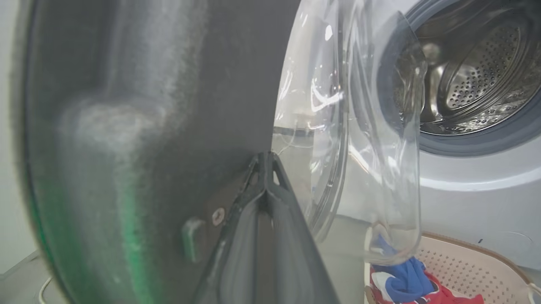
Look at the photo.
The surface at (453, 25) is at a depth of 59.7 cm.
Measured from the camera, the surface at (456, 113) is 70.6 cm away.
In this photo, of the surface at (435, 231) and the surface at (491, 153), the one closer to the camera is the surface at (491, 153).
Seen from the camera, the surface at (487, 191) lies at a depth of 43.3 cm.
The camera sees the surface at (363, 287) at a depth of 38.9 cm.
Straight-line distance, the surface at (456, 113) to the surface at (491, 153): 37.2 cm.
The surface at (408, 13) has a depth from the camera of 36.9 cm.
